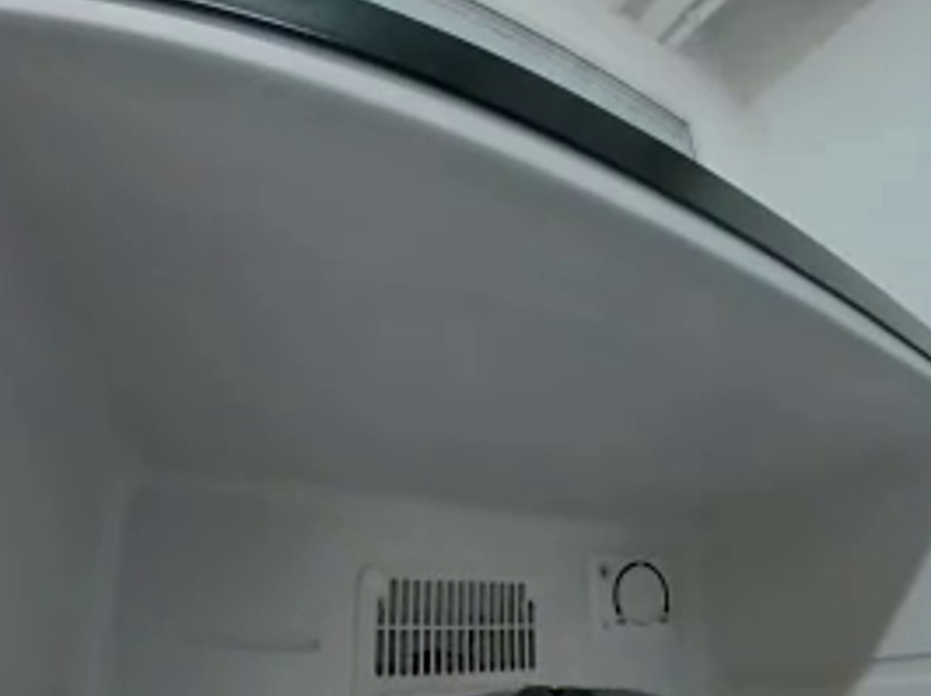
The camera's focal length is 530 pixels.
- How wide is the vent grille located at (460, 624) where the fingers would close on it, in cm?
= 5.0
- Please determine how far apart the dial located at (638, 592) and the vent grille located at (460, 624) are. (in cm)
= 11.9
